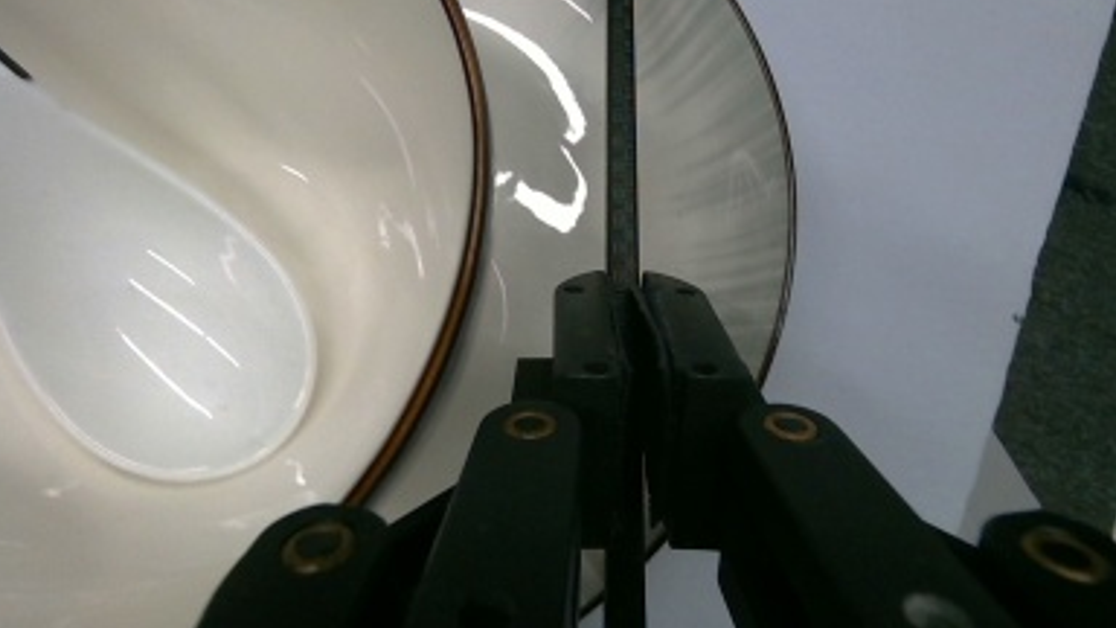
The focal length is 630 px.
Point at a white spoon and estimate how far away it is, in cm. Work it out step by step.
Location: (140, 347)
Opposite edges: (25, 367), (162, 172)
Apparent span = sqrt((162 - 25)^2 + (367 - 172)^2) = 238 px
Actual span: about 3.8 cm
Depth = focal length * actual span / apparent span = 630 * 3.8 / 238 = 10.1 cm
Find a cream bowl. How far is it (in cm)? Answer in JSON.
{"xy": [245, 114], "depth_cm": 12.1}
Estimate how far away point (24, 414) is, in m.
0.108
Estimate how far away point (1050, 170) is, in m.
0.155
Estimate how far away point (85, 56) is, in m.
0.110
